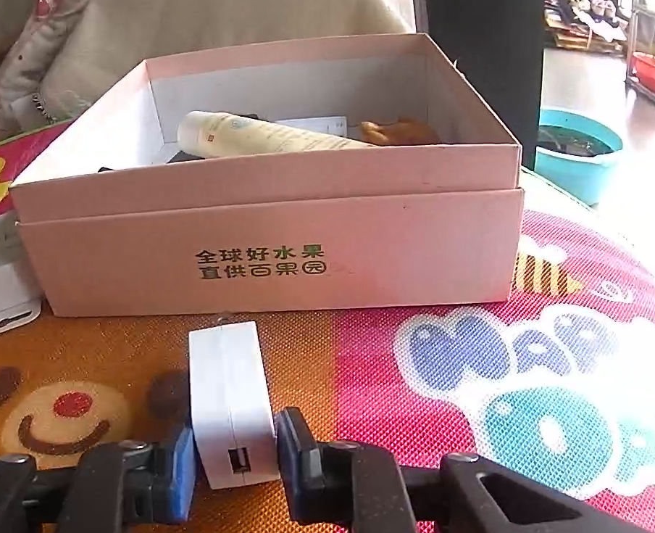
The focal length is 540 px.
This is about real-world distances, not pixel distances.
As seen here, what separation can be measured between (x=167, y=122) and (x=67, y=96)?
0.164 m

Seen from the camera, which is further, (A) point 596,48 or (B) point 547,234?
(A) point 596,48

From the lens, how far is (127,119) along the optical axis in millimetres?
311

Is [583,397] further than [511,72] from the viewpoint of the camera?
No

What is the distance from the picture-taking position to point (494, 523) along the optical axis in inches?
2.67

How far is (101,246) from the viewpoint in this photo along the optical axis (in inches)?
7.85

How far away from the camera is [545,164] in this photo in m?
1.237

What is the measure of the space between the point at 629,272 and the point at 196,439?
0.228 m

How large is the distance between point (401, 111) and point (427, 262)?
0.192 meters

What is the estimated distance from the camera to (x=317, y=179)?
7.32 inches

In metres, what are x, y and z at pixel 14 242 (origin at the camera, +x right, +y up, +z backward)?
(-0.153, 0.013, -0.235)

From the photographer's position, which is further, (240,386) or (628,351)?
(628,351)

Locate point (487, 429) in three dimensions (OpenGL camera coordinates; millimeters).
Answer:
(54, -52, -166)

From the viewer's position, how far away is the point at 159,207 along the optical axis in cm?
19.1

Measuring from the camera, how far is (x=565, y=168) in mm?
1220

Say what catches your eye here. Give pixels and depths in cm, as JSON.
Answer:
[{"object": "pink box", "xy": [287, 246], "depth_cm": 19.9}, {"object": "play mat", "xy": [555, 383], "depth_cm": 17.9}]

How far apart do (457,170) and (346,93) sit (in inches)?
7.67

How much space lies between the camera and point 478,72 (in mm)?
986
